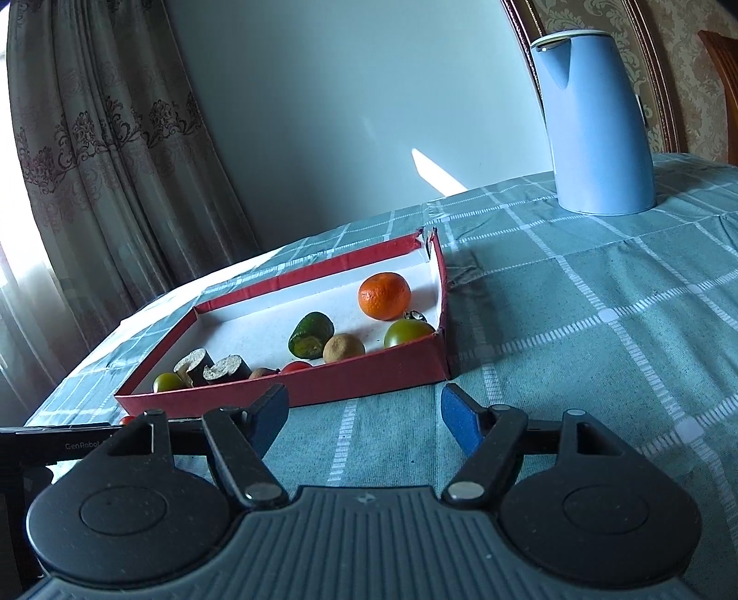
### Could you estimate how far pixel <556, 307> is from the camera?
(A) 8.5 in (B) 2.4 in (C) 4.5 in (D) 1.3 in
(A)

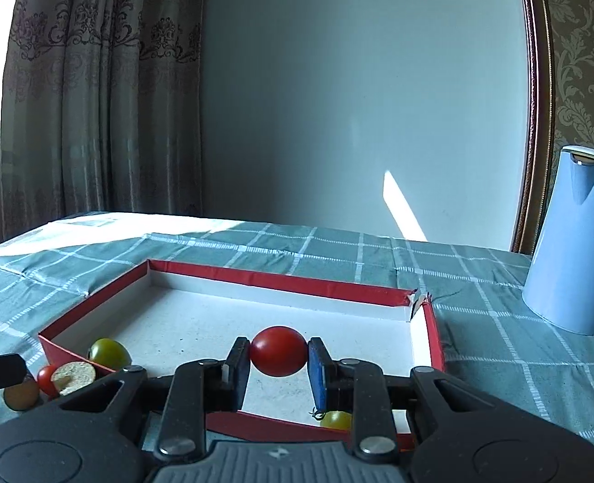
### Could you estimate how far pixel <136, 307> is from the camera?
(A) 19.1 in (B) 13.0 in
(B)

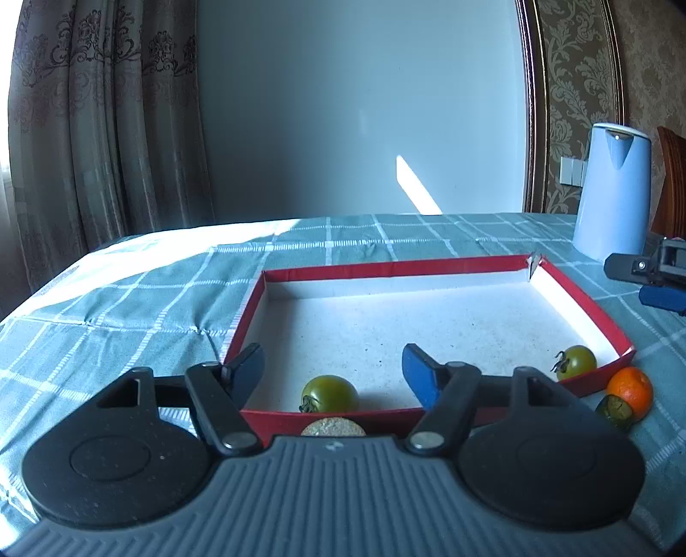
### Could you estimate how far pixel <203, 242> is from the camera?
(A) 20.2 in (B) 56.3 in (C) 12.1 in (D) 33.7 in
(A)

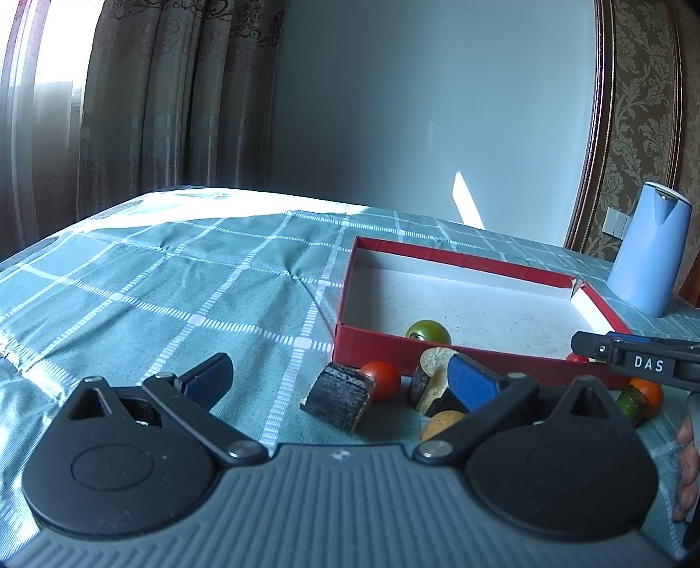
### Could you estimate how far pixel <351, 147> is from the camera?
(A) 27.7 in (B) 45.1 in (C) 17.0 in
(B)

